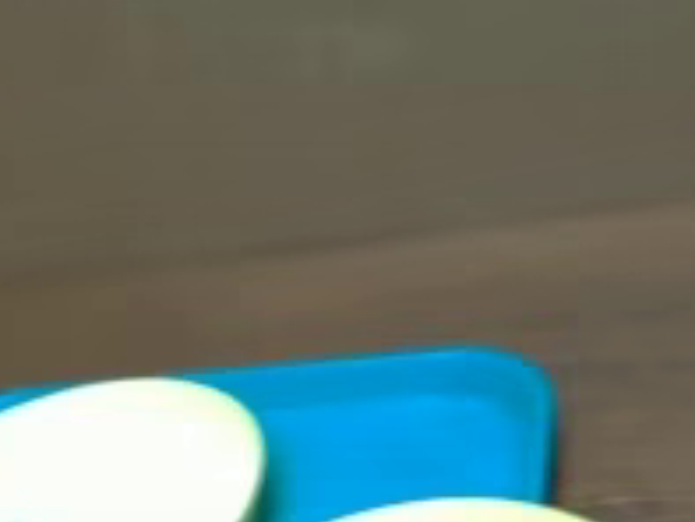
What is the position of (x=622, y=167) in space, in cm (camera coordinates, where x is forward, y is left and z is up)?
(60.8, -14.6, 5.0)

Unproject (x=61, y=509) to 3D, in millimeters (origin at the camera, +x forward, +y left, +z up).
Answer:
(471, 118, -103)

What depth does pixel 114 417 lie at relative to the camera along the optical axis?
0.512m

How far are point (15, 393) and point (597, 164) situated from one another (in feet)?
1.054

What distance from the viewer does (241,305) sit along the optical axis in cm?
62.0

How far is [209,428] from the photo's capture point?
48.4cm

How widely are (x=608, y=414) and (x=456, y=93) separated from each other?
0.230 m

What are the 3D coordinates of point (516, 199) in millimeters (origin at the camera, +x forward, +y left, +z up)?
(632, -93, 34)

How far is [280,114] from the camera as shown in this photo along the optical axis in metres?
0.649

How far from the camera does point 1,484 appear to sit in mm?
493

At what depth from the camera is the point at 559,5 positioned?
1.906 ft

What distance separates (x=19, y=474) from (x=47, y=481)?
0.051ft

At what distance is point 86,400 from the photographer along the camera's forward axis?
52.3 centimetres

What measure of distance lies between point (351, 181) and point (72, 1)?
0.623ft

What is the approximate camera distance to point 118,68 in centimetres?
66.4

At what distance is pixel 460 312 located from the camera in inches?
21.81
